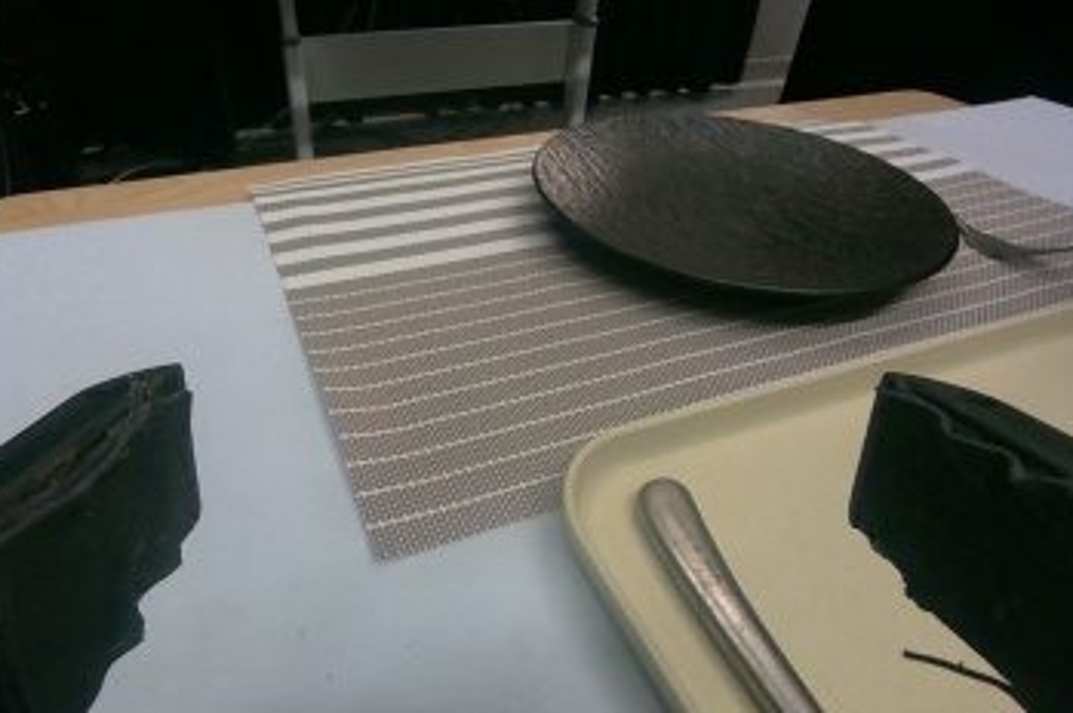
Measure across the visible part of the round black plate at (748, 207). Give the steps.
Actual span ≈ 19.9 cm
Edges: (537, 173), (956, 237)
Apparent span = √((956 - 537)² + (237 - 173)²) = 424 px
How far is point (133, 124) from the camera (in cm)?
157.9
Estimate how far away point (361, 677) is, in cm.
16.5
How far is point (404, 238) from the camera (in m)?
0.338
